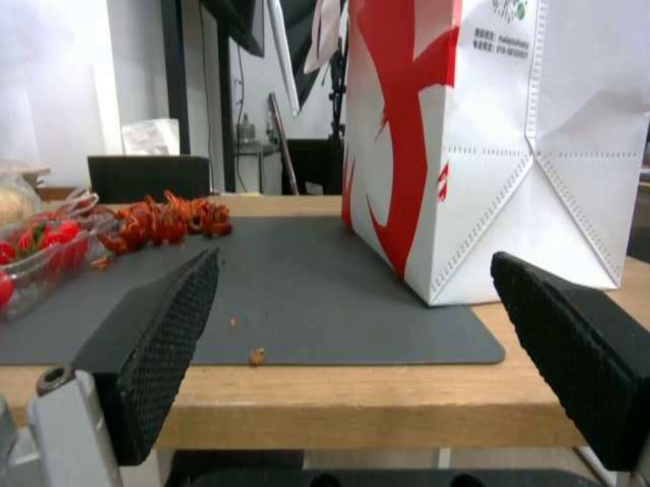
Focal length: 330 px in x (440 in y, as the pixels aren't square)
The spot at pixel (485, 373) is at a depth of 0.195 metres.
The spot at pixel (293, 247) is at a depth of 0.418 metres.
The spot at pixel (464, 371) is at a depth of 0.198 metres.
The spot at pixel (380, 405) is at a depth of 0.174 metres.
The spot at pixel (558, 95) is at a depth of 0.261 metres.
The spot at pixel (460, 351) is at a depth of 0.215 metres.
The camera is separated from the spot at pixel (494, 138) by 0.255 metres.
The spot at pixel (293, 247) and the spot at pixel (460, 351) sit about 0.246 metres from each other.
